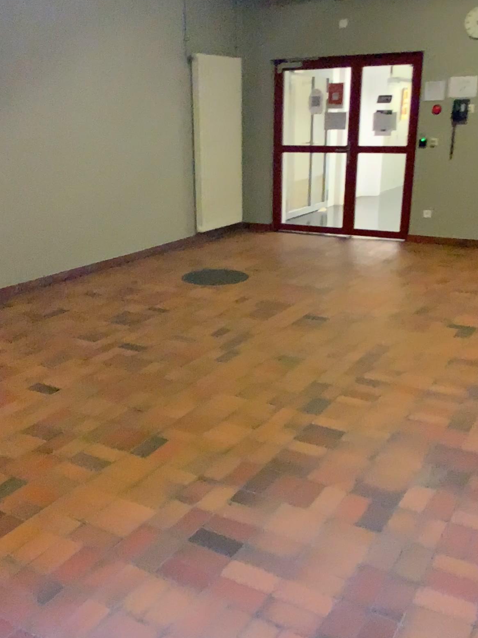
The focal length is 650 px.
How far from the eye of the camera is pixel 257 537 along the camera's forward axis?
244cm

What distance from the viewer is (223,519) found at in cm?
256

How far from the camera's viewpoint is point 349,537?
8.02 ft

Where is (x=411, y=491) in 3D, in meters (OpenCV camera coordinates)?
(0.73, 0.73, 2.75)

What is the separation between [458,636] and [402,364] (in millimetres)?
2296

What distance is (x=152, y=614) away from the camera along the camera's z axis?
6.72 feet

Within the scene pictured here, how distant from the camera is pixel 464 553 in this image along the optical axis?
2.34 m

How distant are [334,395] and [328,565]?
4.89ft

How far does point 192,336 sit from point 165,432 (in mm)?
1471

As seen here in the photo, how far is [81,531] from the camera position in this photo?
247cm

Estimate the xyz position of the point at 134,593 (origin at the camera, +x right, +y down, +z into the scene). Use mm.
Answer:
(-347, 909, 2144)

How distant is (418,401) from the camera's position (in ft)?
11.9

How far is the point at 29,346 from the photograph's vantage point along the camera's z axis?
4.51 meters

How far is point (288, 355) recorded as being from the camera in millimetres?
4298

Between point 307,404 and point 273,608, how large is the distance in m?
1.59

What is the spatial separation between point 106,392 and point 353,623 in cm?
212

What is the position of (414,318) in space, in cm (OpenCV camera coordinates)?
(134, 0, 501)
